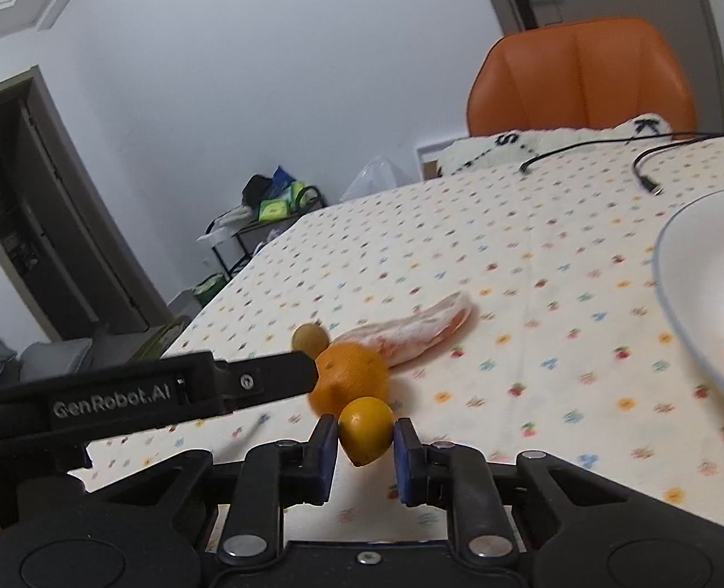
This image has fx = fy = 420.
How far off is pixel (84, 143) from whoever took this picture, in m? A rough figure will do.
2.12 metres from the camera.

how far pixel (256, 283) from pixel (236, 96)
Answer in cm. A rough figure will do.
approx 171 centimetres

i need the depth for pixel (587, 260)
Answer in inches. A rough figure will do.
9 inches or so.

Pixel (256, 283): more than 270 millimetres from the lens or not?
yes

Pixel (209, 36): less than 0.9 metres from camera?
no

